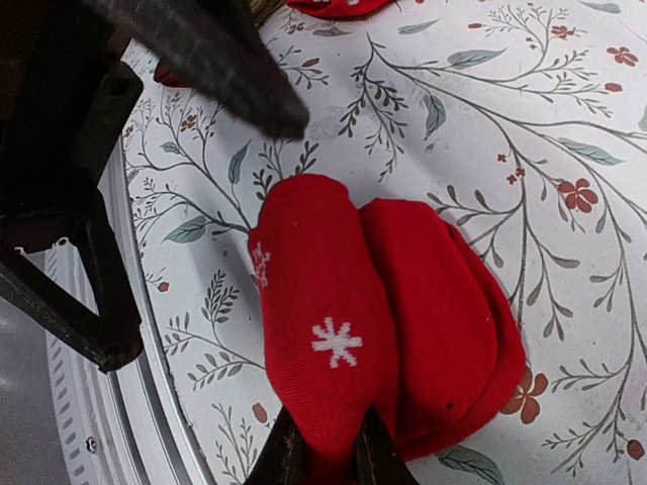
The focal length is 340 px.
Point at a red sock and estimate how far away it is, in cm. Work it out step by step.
Pixel: (321, 290)
Opposite edges: (265, 337), (391, 318)
Apparent size = √((391 − 265)² + (337 − 318)²) = 127 px
Actual size ≈ 3.3 cm
Distance from the camera = focal length × actual size ÷ apparent size = 340 × 3.3 ÷ 127 = 8.8 cm
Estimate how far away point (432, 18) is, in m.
0.17
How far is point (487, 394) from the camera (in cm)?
8.6
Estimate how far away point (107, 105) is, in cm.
9.8
